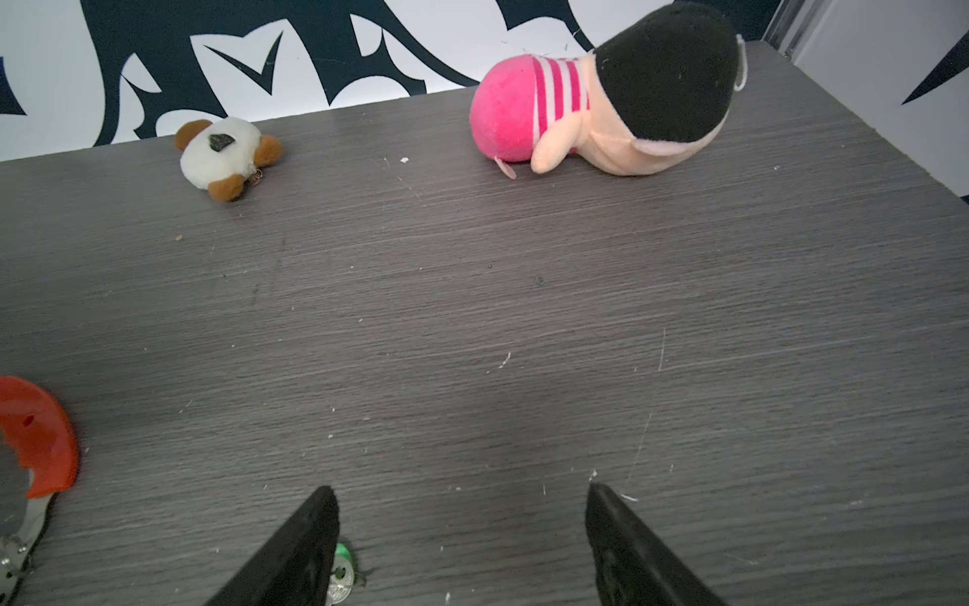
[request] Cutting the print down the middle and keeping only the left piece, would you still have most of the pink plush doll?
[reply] no
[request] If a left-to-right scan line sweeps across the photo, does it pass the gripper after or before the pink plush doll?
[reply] before
